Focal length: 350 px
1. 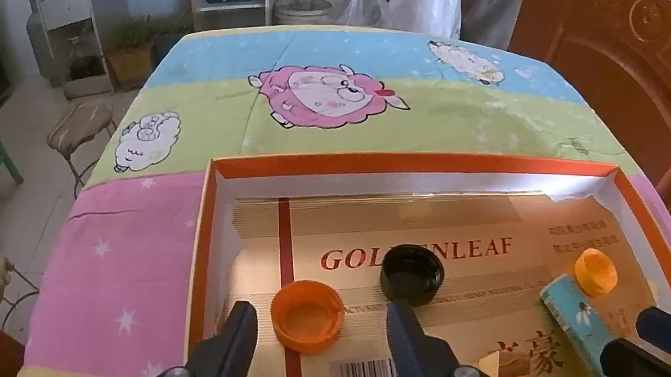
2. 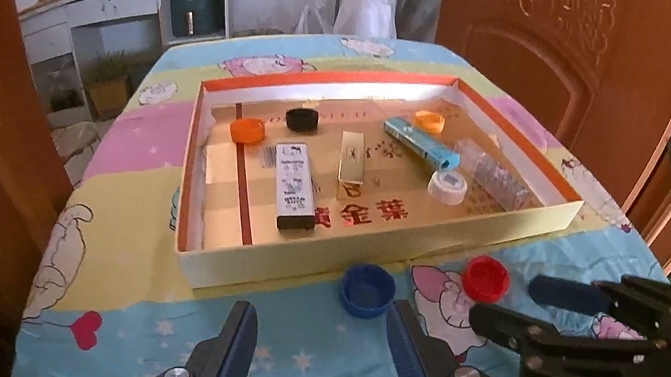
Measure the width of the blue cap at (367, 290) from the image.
around 0.031 meters
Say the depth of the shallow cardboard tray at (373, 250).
around 0.197 meters
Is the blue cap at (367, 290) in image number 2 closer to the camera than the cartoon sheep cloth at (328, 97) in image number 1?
yes
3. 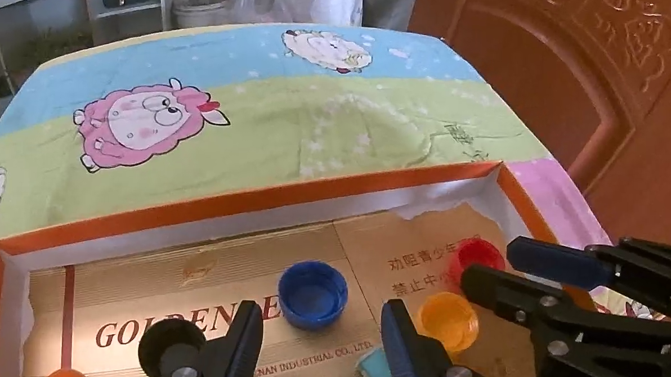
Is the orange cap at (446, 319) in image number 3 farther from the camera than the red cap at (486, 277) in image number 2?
no
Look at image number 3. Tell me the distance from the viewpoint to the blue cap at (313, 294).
around 0.156 meters
